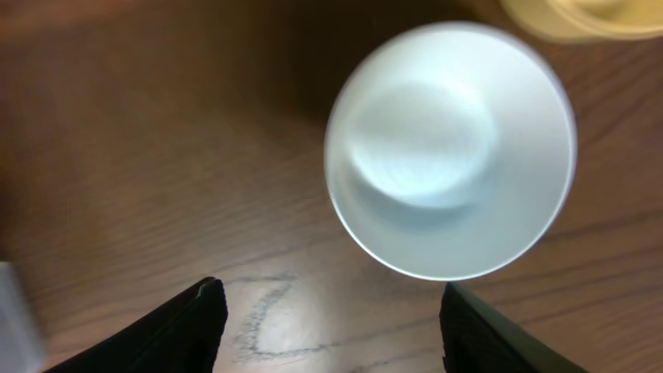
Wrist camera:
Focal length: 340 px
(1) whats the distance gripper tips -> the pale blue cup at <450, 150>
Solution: 0.137 meters
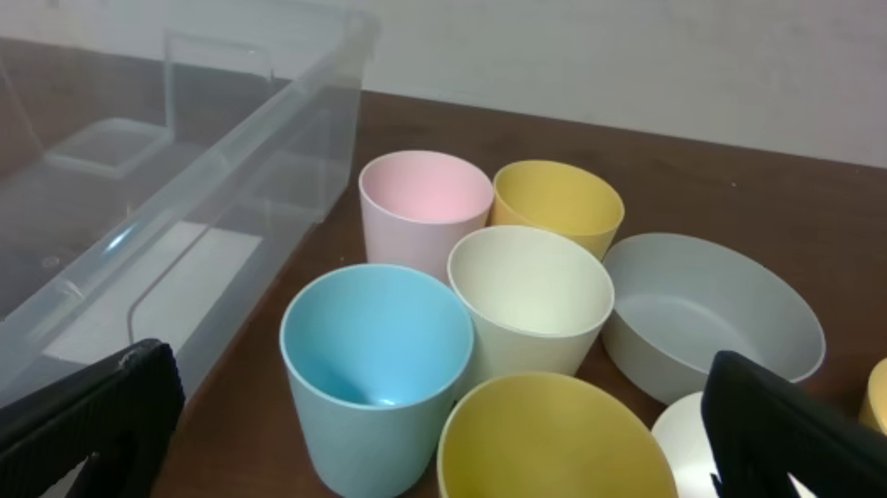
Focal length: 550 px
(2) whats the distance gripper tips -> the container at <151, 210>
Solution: 0.133 meters
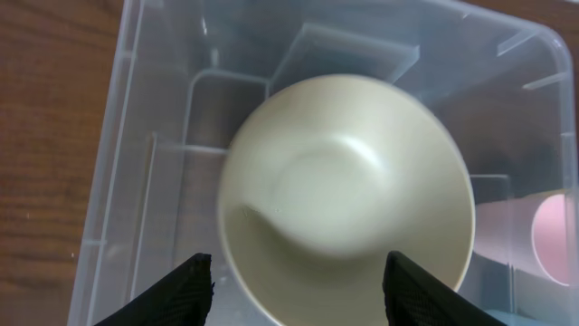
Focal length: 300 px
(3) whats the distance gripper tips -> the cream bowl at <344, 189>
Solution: 0.156 meters
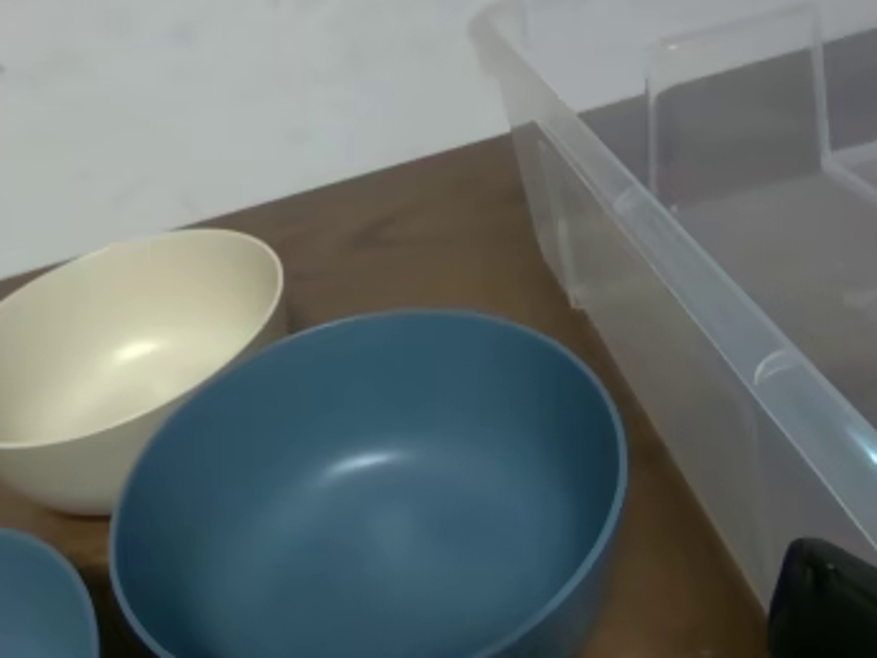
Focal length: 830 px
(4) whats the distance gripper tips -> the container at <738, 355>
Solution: 0.111 meters
